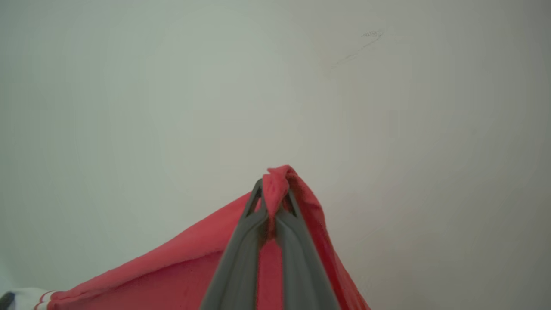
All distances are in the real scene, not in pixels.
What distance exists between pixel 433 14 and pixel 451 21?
2.2cm

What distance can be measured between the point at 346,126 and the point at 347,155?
43 millimetres

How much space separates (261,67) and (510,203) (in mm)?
391

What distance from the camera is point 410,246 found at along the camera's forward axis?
0.312m

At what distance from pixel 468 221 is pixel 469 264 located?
6.5 cm

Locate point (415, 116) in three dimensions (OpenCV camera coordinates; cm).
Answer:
(18.5, -7.3, 27.3)

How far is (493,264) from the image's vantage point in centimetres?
27.1

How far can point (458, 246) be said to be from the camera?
0.285 m

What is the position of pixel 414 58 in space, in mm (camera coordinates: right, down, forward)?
(176, -143, 259)

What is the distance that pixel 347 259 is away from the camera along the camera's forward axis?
359 mm

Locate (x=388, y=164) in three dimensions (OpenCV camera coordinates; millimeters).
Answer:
(162, -11, 300)

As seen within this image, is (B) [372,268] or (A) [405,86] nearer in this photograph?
(A) [405,86]

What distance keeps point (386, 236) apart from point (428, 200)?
0.080 meters

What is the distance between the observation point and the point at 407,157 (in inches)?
11.32

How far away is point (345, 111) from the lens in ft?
1.007

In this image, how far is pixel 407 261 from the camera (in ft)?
1.043

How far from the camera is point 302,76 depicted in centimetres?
31.9

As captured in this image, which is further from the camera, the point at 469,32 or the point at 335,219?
the point at 335,219

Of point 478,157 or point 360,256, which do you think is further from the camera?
point 360,256

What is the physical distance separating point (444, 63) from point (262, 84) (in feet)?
0.826

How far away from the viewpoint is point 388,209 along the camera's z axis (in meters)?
0.314
